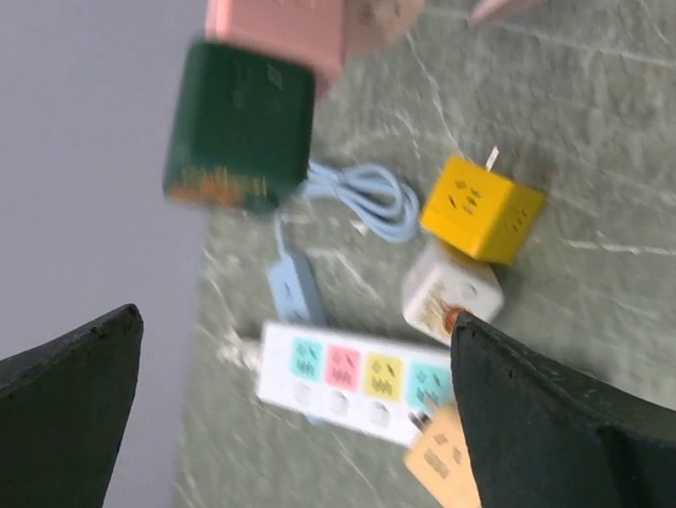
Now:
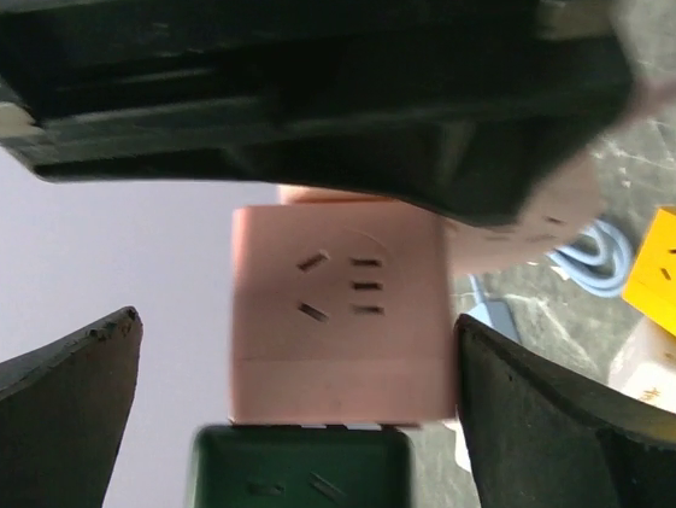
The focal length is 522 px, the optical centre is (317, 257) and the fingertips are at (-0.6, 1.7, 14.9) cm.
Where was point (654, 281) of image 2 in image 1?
[443, 207]
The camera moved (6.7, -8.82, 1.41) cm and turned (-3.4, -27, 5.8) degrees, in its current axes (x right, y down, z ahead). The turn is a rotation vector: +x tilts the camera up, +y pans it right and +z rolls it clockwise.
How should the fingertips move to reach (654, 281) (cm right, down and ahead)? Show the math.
In image 1: (443, 207)
Lens distortion: small
With the camera's turn undone = (443, 207) rotated by (3.4, 27, -5.8) degrees = (756, 125)
Disparity in y = 125 - 281 = -156 px
Pixels from centre = 125 - 257 = -132 px
Depth = (focal length * move down - pixels from centre * move ahead) / disparity = (522 * (-8.82) - (-132) * 1.41) / (-156) = (-4604.04 - (-186.12)) / (-156) = -4417.92 / (-156) = 28.3 cm
Right of the camera ≈ 18.5 cm
Down from the camera ≈ 1.3 cm
From the fingertips = (right, down, depth) - fingertips = (18.5, 1.3, 28.3) - (-0.6, 1.7, 14.9) = (19.1, -0.4, 13.4) cm
Between the fingers? no
